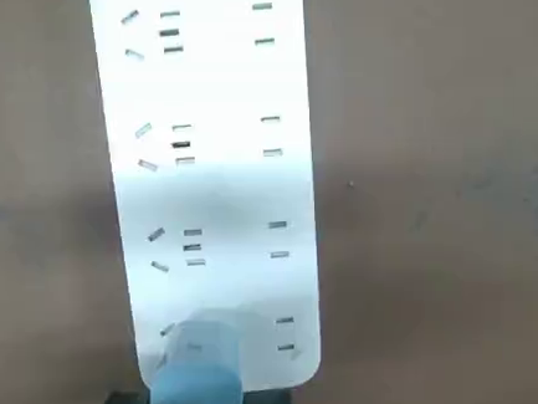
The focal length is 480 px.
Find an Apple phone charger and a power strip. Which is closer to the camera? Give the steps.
Apple phone charger: at (196, 373), depth ≈ 13.2 cm
Power strip: at (211, 149), depth ≈ 19.0 cm
Comparison: 13.2 < 19.0
Answer: Apple phone charger
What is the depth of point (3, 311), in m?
0.23
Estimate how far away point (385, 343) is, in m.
0.24
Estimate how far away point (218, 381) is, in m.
0.13
